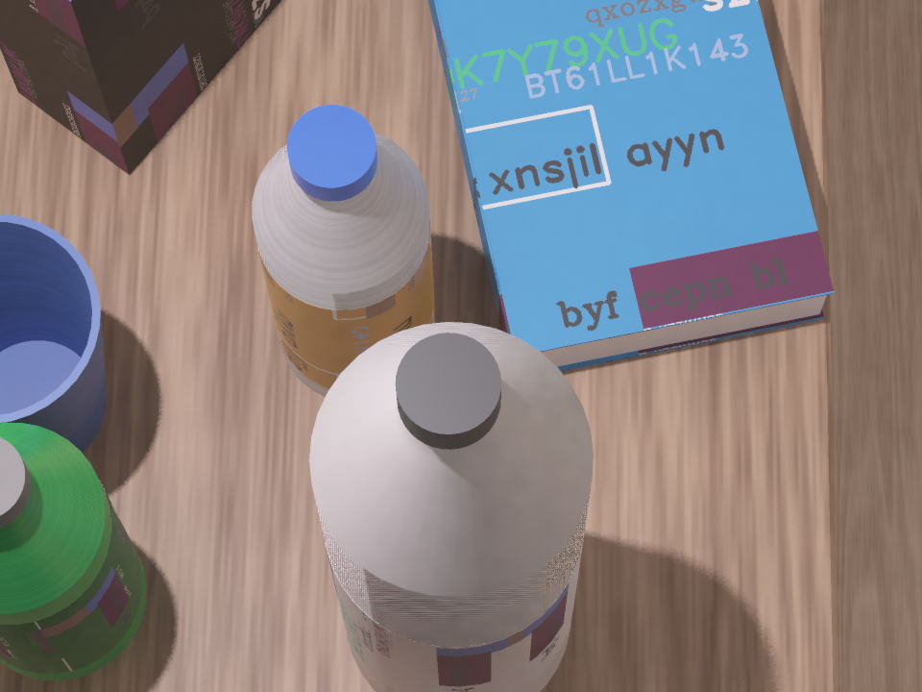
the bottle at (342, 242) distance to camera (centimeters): 94.8
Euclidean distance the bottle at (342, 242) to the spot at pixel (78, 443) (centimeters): 18.1
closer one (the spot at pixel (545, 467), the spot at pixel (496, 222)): spot at pixel (545, 467)
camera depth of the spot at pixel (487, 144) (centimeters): 109.5
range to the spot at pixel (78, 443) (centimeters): 107.2
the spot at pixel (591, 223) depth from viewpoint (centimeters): 108.4
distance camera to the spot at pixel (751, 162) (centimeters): 109.1
